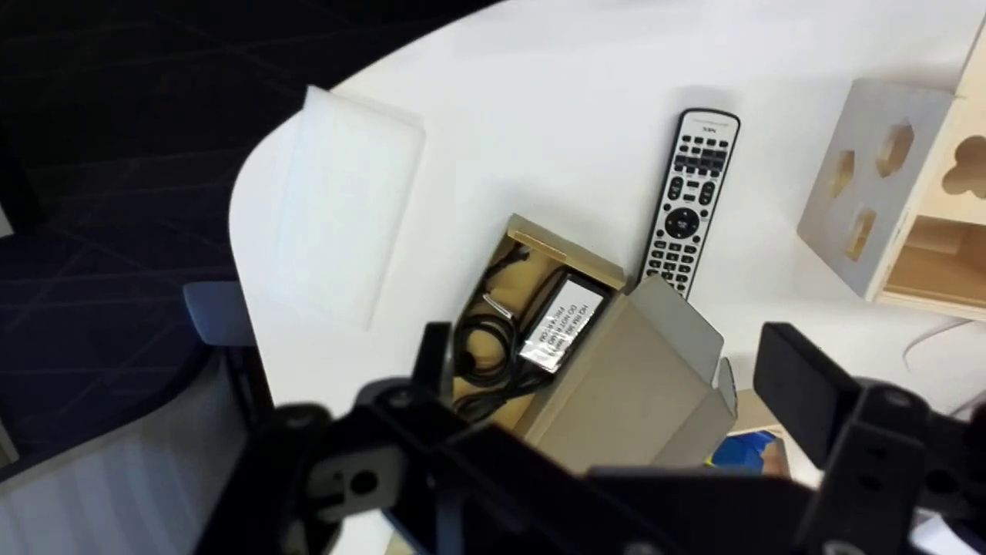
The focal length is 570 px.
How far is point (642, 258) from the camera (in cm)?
54.6
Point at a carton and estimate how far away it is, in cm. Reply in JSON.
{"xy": [624, 385], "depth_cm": 51.2}
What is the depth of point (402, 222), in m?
0.564
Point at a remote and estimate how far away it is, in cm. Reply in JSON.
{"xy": [689, 204], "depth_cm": 50.0}
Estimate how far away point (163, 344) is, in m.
1.682
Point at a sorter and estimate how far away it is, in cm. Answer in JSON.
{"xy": [898, 203], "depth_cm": 37.7}
